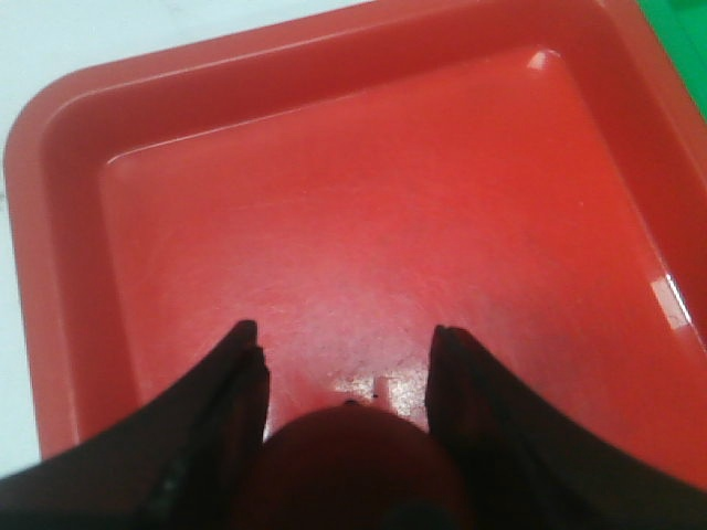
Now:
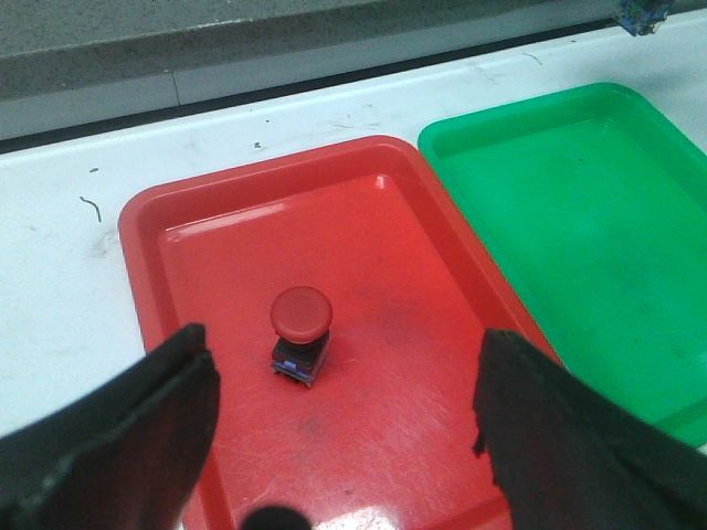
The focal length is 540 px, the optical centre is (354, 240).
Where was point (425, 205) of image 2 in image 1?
[636, 130]
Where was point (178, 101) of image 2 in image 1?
out of view
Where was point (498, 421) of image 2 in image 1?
on the gripper
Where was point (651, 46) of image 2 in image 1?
out of view
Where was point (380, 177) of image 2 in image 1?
[540, 54]
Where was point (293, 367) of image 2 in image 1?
out of view
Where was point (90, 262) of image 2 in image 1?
out of view
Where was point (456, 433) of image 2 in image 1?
out of view
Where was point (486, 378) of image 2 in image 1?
on the gripper
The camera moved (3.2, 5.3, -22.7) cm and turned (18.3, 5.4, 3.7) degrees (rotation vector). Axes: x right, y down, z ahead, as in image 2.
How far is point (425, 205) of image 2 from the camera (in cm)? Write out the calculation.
Same point in image 1: (636, 130)
Lens distortion: small
With the camera's turn undone = (636, 130) rotated by (-18.3, -5.4, -3.7) degrees = (568, 290)
Shift in x = 568 − 425 = 143 px
Pixels from centre = 568 − 354 = 214 px
Depth = (focal length × move right − pixels from centre × move ahead) ÷ shift = (540 × 3.2 − 214 × (-22.7)) ÷ 143 = (1728 − (-4857.8)) ÷ 143 = 6585.8 ÷ 143 = 46.1 cm
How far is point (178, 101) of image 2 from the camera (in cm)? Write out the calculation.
Same point in image 1: out of view, so can't triangulate
Estimated depth ≈ 53.4 cm
